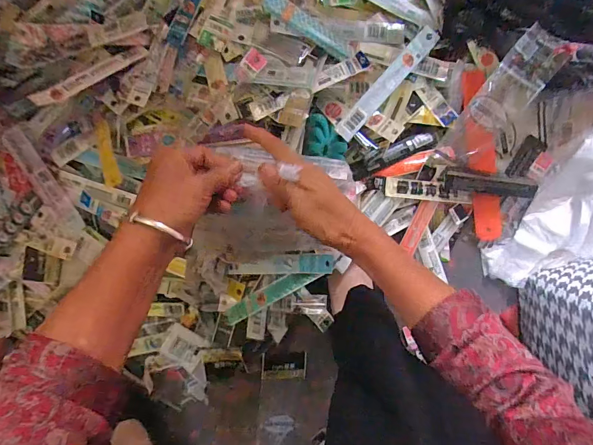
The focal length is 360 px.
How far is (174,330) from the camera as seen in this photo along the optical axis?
0.551 m

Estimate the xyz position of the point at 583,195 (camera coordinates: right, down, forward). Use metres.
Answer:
(0.382, -0.036, 0.453)

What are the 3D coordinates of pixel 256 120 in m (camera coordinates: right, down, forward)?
(-0.051, -0.132, 0.472)

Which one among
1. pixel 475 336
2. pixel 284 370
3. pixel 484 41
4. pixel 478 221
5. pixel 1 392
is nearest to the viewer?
pixel 1 392

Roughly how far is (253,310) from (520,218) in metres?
0.402

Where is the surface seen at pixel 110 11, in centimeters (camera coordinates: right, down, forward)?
(-26.0, -29.8, 53.1)

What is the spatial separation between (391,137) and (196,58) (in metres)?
0.280

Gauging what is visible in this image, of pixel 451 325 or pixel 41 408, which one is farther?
pixel 451 325

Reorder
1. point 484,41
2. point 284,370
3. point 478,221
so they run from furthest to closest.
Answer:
point 284,370, point 478,221, point 484,41

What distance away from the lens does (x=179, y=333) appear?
550 mm

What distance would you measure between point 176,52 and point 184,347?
0.418 metres

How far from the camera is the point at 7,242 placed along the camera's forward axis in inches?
21.43

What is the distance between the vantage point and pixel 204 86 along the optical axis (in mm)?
501

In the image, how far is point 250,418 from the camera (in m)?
0.567

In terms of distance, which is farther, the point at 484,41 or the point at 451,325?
the point at 484,41

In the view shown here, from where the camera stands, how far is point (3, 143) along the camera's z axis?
539 mm

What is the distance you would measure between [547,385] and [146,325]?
1.718ft

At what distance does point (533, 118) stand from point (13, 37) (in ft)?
2.368

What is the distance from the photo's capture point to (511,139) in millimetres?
477

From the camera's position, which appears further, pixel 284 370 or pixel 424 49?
pixel 284 370

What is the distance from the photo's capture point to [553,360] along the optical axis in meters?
0.410

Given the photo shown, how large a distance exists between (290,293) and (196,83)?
310 mm

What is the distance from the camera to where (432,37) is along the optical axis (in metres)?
0.453
